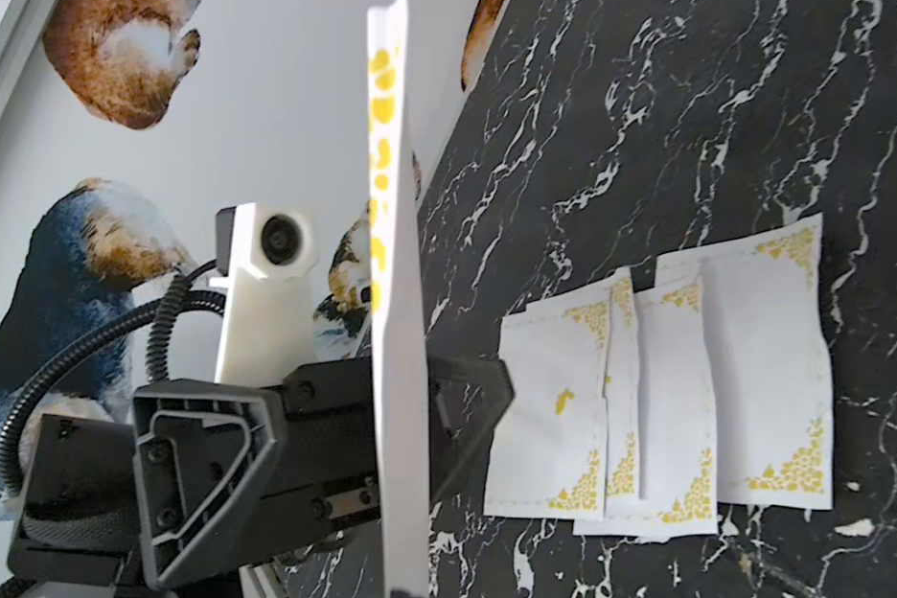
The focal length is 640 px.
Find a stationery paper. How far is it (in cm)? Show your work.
Location: (762, 323)
Edge pixels: (738, 239), (755, 504)
Size in pixels = sqrt((755 - 738)**2 + (504 - 239)**2) = 266 px
Actual size ~ 14.1 cm
Distance = focal length * actual size / size in pixels = 640 * 14.1 / 266 = 33.9 cm
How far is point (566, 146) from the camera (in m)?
0.55
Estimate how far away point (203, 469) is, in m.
0.21
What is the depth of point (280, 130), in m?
0.70
